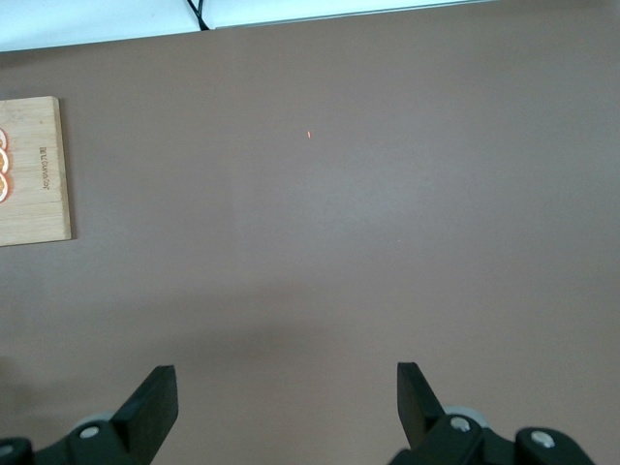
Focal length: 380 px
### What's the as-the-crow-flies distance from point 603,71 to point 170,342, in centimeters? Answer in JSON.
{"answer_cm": 84.9}

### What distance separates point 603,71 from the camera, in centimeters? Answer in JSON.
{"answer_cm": 61.5}

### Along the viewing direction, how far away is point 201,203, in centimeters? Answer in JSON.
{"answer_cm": 62.4}

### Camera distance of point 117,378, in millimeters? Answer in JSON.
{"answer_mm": 625}

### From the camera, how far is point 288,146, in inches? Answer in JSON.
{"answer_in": 24.5}

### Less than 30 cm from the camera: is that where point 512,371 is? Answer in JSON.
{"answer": false}

